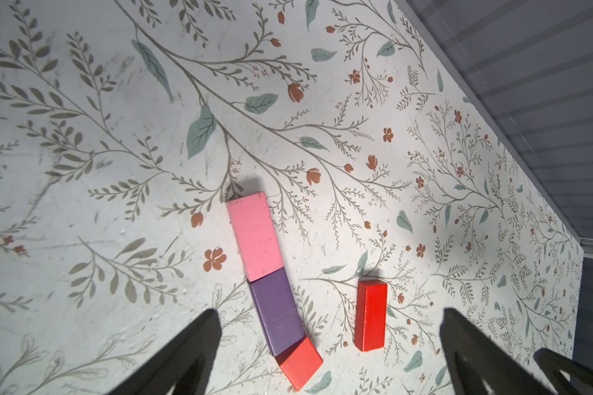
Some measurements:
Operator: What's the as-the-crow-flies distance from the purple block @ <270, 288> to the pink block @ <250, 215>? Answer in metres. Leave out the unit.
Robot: 0.056
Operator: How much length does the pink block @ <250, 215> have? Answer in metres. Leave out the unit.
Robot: 0.059
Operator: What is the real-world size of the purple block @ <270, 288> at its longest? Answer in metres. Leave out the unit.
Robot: 0.060
